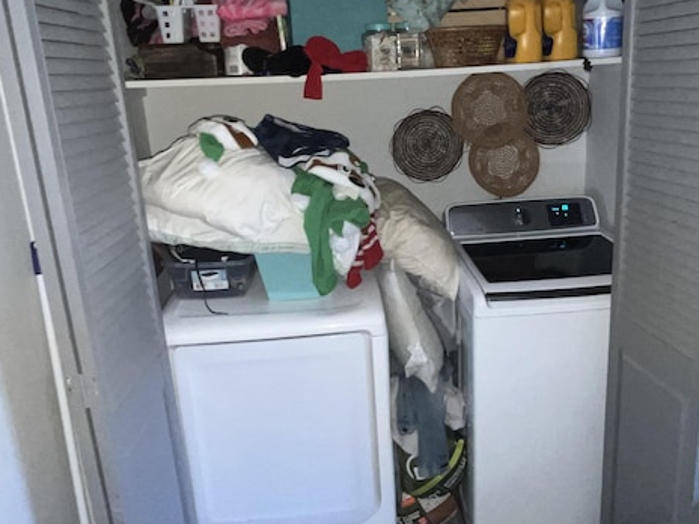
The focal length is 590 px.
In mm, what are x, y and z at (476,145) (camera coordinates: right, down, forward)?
(510, -467, 2307)

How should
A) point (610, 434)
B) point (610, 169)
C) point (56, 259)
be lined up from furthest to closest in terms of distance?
point (610, 169) → point (610, 434) → point (56, 259)

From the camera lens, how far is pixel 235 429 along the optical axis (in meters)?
1.83

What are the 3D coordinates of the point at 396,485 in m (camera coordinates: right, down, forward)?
(0.17, 0.76, 2.07)

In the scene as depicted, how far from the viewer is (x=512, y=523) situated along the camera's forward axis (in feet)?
6.47

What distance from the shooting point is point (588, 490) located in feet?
6.32

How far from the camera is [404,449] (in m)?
2.04

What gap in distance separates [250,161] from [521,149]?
3.88ft

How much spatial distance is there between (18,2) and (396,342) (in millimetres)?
1358

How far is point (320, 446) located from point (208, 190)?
0.84m

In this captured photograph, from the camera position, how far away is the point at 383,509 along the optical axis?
1921 millimetres

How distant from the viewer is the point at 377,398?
5.88ft

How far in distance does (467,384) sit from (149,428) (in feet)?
3.13

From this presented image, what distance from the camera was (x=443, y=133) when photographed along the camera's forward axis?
7.58 feet

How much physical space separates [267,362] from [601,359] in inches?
39.5

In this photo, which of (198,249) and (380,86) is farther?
(380,86)

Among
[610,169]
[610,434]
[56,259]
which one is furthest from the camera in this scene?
[610,169]

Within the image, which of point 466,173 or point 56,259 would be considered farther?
point 466,173

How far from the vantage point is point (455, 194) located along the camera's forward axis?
243cm

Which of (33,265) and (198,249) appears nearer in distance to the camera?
(33,265)

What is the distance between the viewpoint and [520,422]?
184 cm

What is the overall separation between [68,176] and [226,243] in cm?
57

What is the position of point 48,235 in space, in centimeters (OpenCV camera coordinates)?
(-55, -5, 113)
